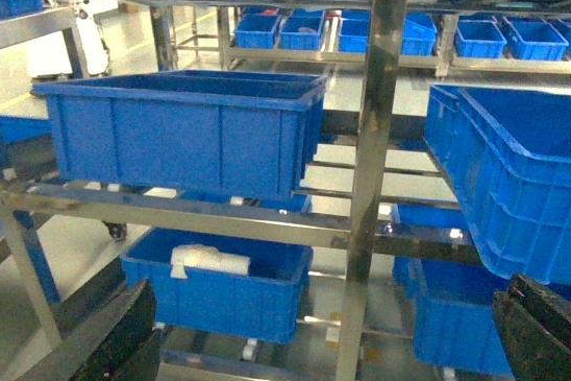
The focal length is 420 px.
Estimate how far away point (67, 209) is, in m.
0.734
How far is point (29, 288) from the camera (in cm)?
86.1
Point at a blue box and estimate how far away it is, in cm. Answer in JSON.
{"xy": [229, 136], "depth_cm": 68.3}
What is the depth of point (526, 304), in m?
0.091
